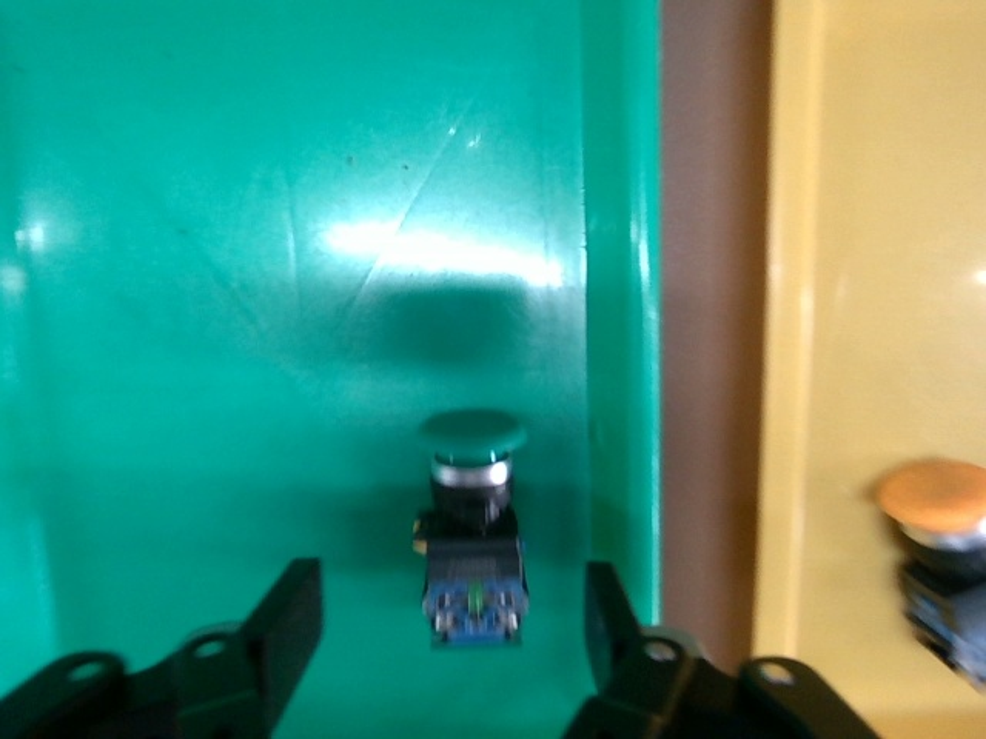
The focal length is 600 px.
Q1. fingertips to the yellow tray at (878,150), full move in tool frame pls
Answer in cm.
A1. right 15.2 centimeters, up 13.4 centimeters, forward 6.7 centimeters

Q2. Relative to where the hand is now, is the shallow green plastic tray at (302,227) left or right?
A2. left

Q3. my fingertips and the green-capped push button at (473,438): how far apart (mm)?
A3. 64 millimeters

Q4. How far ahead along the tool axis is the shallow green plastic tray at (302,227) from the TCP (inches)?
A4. 2.5 inches

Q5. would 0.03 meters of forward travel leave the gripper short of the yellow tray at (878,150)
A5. yep

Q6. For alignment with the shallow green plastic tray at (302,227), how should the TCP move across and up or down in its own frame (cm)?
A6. left 5.8 centimeters, up 10.5 centimeters

